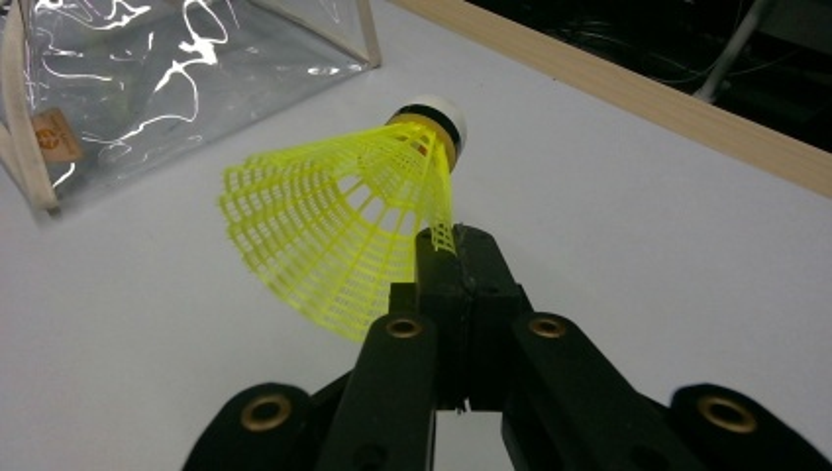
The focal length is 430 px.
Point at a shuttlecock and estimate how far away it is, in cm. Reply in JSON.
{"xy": [338, 226], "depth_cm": 15.0}
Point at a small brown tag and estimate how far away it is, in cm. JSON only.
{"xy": [55, 136], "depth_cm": 24.8}
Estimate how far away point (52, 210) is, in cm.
24.6
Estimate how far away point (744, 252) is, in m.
0.231
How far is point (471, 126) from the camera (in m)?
0.299
